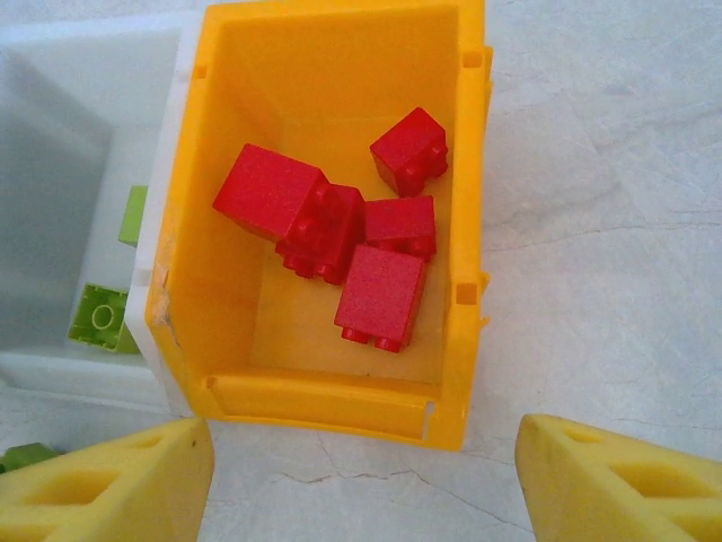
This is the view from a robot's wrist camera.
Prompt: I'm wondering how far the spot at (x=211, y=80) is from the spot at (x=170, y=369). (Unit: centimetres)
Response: 12.0

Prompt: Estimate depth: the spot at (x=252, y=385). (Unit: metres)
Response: 0.183

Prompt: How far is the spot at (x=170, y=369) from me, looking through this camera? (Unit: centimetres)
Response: 18.0

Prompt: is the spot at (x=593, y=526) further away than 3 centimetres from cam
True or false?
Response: true

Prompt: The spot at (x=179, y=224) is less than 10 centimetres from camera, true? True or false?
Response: false

